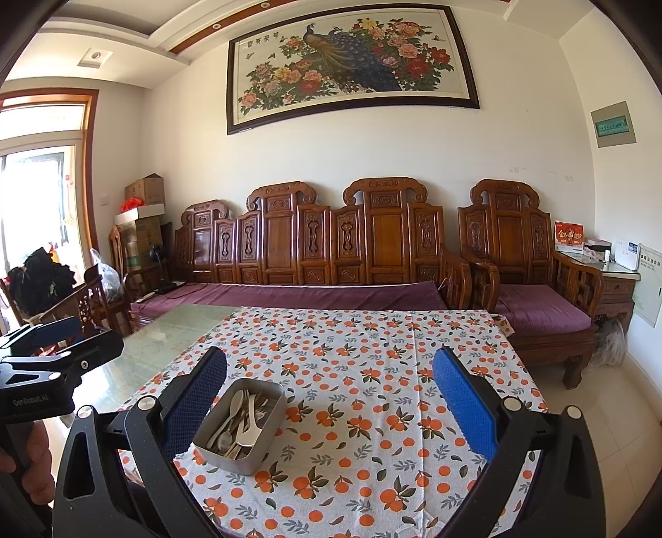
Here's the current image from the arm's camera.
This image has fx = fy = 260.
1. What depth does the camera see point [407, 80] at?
122.3 cm.
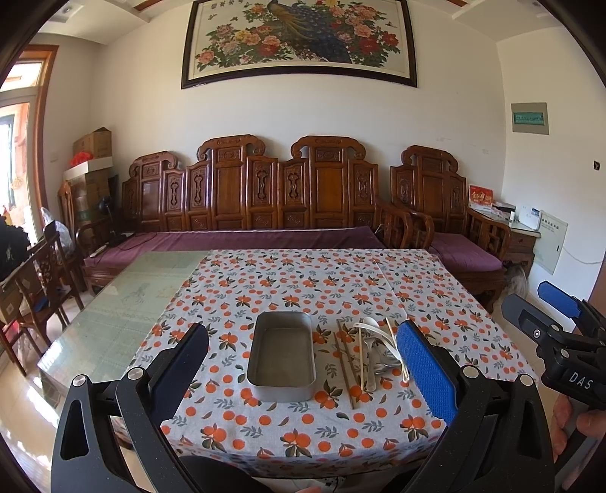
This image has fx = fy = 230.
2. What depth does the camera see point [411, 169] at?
150.4 cm.
